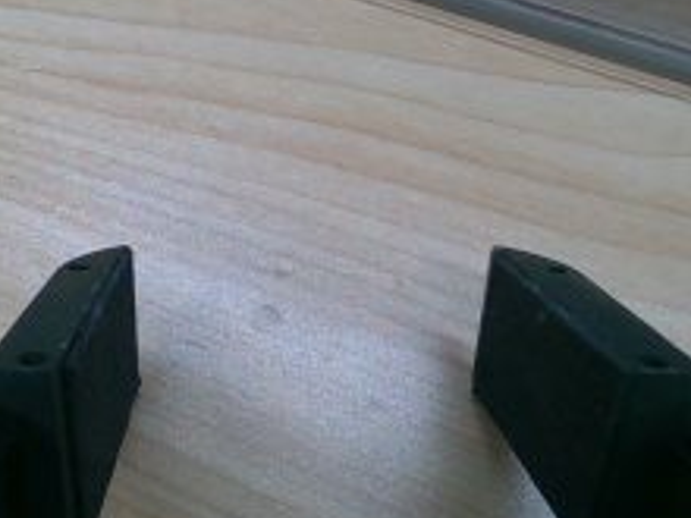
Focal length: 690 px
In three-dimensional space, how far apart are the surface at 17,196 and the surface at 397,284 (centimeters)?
7.2 cm
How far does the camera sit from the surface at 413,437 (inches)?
4.3 in
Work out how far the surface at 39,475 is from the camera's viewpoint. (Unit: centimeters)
6.4 cm
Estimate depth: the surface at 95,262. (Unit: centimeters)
8.7 cm
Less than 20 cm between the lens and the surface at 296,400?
yes
